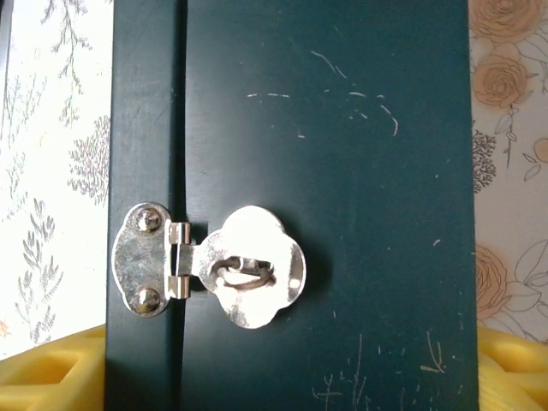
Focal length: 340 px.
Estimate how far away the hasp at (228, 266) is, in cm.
7.0
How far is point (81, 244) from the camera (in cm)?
22.0
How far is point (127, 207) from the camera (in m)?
0.07
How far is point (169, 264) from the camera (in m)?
0.07
